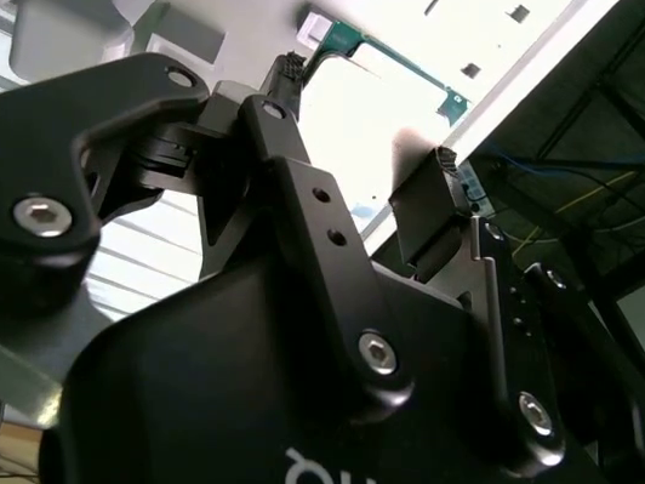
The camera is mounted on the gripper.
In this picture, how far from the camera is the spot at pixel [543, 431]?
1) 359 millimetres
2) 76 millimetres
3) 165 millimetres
2
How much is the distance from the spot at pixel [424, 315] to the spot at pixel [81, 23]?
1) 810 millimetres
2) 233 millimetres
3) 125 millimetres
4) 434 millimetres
3
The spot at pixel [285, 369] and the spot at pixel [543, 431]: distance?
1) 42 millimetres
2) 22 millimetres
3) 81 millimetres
1
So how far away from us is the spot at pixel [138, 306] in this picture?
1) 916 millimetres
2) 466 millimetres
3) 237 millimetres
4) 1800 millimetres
2
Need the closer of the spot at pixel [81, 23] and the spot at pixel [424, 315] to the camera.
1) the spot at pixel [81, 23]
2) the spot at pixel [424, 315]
2
